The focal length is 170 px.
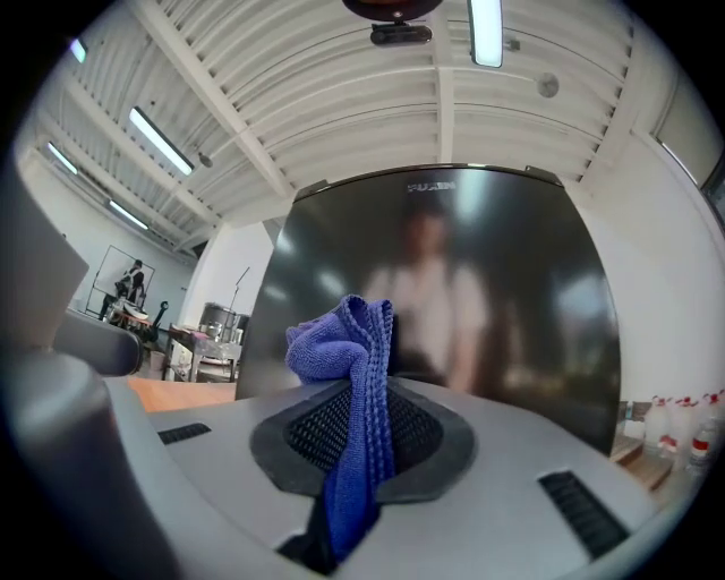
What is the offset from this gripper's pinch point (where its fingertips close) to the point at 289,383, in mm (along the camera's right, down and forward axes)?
(-63, 28, 27)

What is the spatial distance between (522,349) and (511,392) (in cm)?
3.2

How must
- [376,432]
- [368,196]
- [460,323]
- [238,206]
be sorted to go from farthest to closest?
[238,206]
[368,196]
[460,323]
[376,432]

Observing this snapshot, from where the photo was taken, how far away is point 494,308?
0.364ft

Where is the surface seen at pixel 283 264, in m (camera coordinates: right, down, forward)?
(-0.099, -0.033, 0.188)

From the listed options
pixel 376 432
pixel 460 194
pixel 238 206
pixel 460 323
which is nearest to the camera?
pixel 376 432

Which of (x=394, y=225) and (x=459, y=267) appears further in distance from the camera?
(x=394, y=225)

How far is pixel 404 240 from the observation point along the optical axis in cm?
15.0

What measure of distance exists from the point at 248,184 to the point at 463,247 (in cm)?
289.8

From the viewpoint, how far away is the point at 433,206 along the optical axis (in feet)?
0.502

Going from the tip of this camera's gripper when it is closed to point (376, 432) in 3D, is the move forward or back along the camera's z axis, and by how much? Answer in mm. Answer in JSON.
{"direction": "back", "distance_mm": 32}

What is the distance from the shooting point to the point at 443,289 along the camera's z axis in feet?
0.415

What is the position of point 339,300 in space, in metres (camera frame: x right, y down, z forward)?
(-0.025, 0.007, 0.148)

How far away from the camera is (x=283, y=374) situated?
13.9 cm

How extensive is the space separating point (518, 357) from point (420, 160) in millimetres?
2097

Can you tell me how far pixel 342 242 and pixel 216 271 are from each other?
10.976ft

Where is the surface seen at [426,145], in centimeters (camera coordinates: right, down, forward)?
(58.2, -147.4, 135.8)

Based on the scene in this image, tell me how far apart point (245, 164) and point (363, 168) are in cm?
151.7

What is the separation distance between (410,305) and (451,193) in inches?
5.01

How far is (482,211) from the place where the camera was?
0.138 m

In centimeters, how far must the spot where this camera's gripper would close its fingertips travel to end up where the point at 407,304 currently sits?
6.2

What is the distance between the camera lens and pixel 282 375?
0.454 ft

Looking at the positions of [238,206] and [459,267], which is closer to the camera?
[459,267]

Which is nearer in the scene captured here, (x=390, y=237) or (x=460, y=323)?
(x=460, y=323)

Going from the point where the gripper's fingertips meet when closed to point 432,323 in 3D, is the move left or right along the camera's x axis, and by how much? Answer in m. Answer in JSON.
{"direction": "right", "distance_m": 0.054}

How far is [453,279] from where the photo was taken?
127 millimetres

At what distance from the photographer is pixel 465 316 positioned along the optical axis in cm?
11.6
